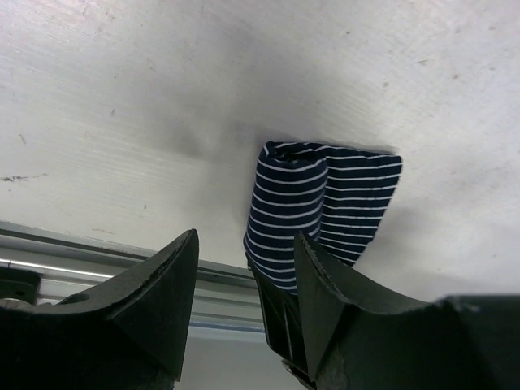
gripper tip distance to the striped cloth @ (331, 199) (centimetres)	8.4
